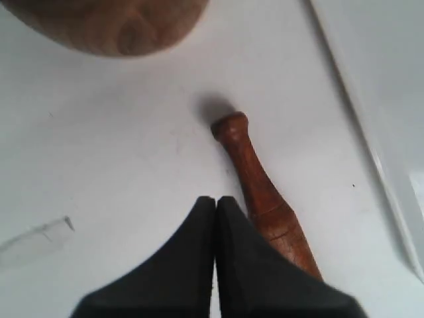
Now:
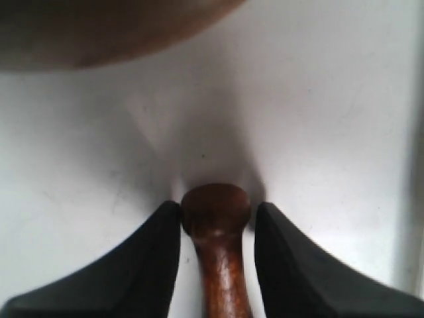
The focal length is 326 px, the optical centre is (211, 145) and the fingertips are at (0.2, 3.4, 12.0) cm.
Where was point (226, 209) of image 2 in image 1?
[233, 121]
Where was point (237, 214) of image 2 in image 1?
[241, 122]
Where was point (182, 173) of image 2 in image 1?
[206, 120]
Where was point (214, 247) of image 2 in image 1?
[233, 137]
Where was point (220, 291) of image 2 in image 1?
[244, 162]
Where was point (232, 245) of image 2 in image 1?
[243, 134]
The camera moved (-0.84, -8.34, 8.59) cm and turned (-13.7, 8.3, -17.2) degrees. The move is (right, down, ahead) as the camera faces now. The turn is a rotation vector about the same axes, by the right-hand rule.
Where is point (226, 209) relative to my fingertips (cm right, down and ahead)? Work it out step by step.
Match in image 1: (233, 121)
Lens distortion: small
Without the rotation = (233, 121) rotated by (13.7, -8.3, 17.2) degrees = (205, 42)
Parallax in y = 42 - 209 = -167 px
Pixels from centre = 42 - 145 = -103 px
Depth = (focal length * move down - pixels from centre * move ahead) / parallax = (326 * (-8.34) - (-103) * 8.59) / (-167) = (-2718.84 - (-884.77)) / (-167) = -1834.07 / (-167) = 11.0 cm
Right of the camera = (x - centre x) * depth / focal length = (226 - 211) * 11.0 / 326 = 0.5 cm
Down from the camera = (y - centre y) * depth / focal length = (209 - 145) * 11.0 / 326 = 2.2 cm
Offset = (right, down, depth) - fingertips = (0.5, 2.2, 11.0) - (0.2, 3.4, 12.0) = (0.3, -1.2, -1.0) cm
If I closed now, would that point be between the fingertips? maybe
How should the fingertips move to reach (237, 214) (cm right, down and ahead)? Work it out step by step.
Match in image 1: (241, 122)
Lens distortion: small
Without the rotation = (241, 122) rotated by (13.7, -8.3, 17.2) degrees = (212, 45)
Parallax in y = 45 - 214 = -169 px
Pixels from centre = 45 - 145 = -100 px
Depth = (focal length * move down - pixels from centre * move ahead) / parallax = (326 * (-8.34) - (-100) * 8.59) / (-169) = (-2718.84 - (-859)) / (-169) = -1859.84 / (-169) = 11.0 cm
Right of the camera = (x - centre x) * depth / focal length = (237 - 211) * 11.0 / 326 = 0.9 cm
Down from the camera = (y - centre y) * depth / focal length = (214 - 145) * 11.0 / 326 = 2.3 cm
Offset = (right, down, depth) - fingertips = (0.9, 2.3, 11.0) - (0.2, 3.4, 12.0) = (0.7, -1.1, -1.0) cm
If I closed now, would that point be between the fingertips? maybe
